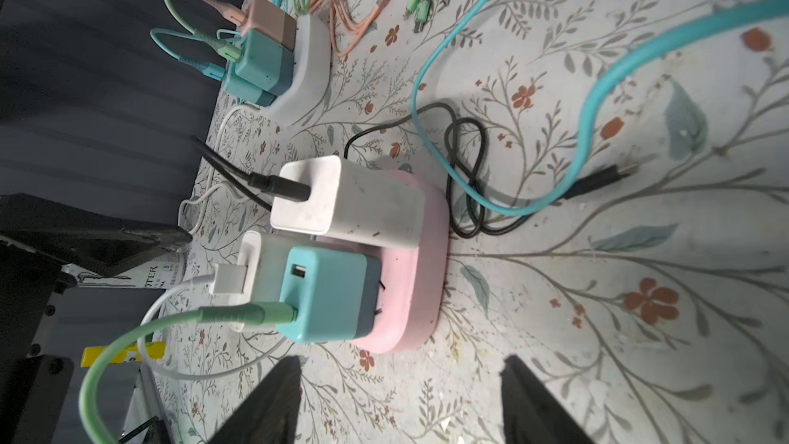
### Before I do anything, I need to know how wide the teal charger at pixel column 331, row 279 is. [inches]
1.9 inches

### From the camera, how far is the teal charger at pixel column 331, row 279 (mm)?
149 millimeters

